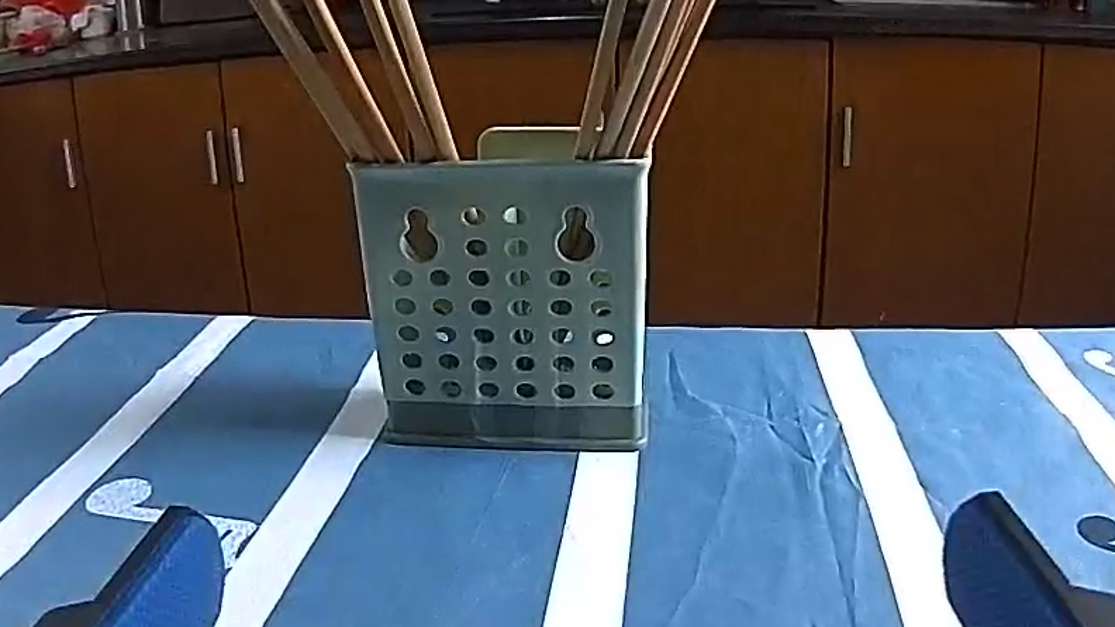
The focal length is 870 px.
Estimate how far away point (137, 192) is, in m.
1.644
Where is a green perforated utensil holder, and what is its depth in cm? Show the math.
Location: (504, 268)
Endpoints: (369, 300), (644, 303)
Size in the image = √((644 - 369)² + (303 - 300)²) = 275 px
Physical size ≈ 12.8 cm
Distance = focal length × physical size / size in the image = 870 × 12.8 / 275 = 40.5 cm
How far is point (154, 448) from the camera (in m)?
0.411
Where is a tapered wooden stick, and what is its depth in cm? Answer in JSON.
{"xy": [301, 58], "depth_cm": 34.1}
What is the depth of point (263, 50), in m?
1.531
